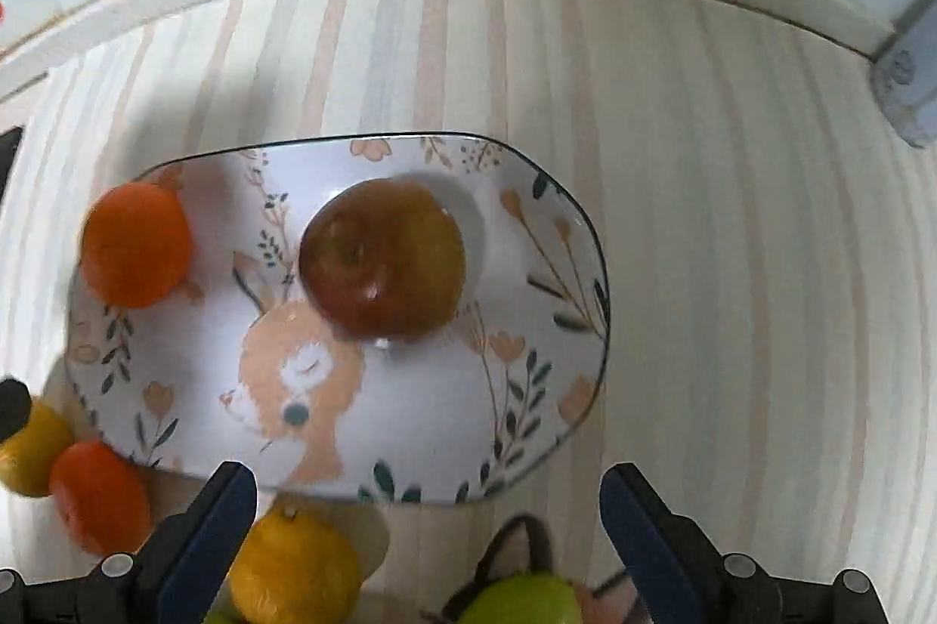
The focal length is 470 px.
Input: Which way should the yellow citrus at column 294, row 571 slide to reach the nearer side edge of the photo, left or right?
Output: left
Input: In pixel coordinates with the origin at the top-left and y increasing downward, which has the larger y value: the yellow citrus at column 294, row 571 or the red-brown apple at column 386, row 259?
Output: the yellow citrus
